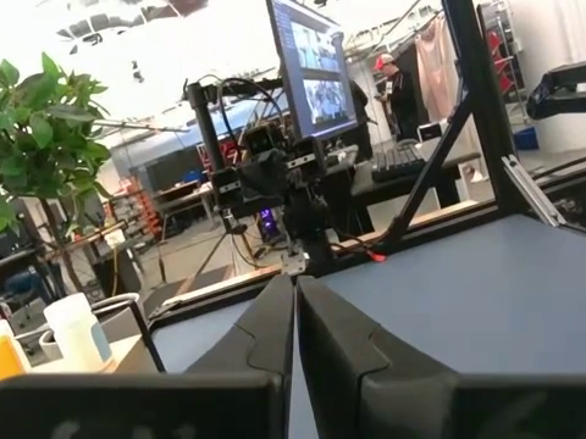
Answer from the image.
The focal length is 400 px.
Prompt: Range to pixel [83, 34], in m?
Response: 3.412m.

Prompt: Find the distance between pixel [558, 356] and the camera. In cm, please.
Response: 31.3cm.

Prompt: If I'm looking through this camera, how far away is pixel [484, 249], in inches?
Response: 20.0in.

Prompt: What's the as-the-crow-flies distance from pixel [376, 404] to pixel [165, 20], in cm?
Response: 408.5cm.

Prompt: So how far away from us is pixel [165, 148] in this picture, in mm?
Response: 3807mm.

